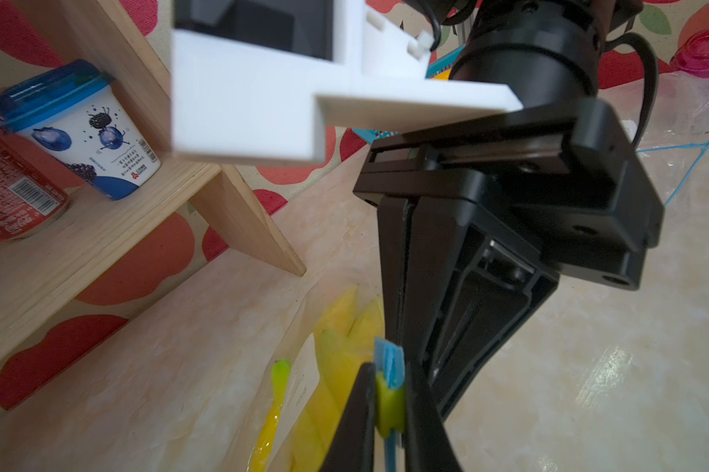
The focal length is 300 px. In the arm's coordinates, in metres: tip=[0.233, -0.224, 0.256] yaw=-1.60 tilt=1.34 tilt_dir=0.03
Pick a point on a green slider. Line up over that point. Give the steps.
Green slider: at (389, 396)
Going straight down, the gripper lands at: (390, 375)
Error right in the picture ≈ 0.003 m
Error up in the picture ≈ -0.011 m
Picture right, in the arm's axes = (cos(yaw), sin(yaw)) = (cos(-1.60), sin(-1.60)) = (-0.029, -1.000)
Picture up, in the arm's axes = (-sin(yaw), cos(yaw)) = (1.000, -0.029)
Move = error right * picture right + error up * picture up = 0.003 * (-0.029, -1.000) + (-0.011) * (1.000, -0.029) = (-0.011, -0.003) m
New position = tip + move = (0.233, -0.224) + (-0.011, -0.003) = (0.222, -0.227) m
Distance to move = sqrt((-0.011)^2 + (-0.003)^2) = 0.011 m
Lined up already (within 0.02 m)? 0.011 < 0.02, so yes
